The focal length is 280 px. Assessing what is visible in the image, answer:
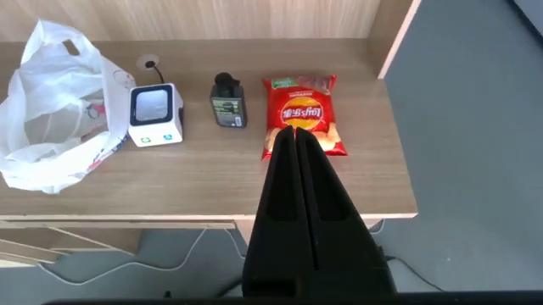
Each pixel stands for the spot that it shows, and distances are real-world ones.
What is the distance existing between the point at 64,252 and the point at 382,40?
1.429 meters

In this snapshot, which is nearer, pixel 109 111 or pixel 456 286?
pixel 109 111

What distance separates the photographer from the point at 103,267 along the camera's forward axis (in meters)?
1.184

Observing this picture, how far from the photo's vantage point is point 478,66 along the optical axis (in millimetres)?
1617

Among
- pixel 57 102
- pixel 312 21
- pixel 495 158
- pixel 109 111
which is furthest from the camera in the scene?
pixel 495 158

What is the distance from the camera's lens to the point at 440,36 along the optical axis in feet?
5.630

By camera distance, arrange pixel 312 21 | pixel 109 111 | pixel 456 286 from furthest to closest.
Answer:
1. pixel 456 286
2. pixel 312 21
3. pixel 109 111

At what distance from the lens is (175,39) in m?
0.754

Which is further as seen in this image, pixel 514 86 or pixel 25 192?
pixel 514 86

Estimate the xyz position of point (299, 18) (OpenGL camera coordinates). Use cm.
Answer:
(7.3, 34.3, -71.3)

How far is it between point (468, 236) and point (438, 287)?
0.889ft

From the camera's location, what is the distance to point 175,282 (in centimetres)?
114.9

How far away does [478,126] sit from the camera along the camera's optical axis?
4.742 feet

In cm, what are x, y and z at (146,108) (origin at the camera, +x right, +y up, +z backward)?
(-25.5, 8.9, -56.8)

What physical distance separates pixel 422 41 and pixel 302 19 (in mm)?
1345

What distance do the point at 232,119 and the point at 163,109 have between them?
0.140 meters

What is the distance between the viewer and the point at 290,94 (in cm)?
58.1

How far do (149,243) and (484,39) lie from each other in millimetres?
2213

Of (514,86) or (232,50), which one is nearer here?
(232,50)

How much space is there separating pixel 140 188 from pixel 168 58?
1.172ft

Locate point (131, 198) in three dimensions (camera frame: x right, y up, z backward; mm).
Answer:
(-272, -93, -542)

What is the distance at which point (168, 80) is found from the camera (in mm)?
687

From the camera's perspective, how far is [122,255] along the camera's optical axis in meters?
1.201
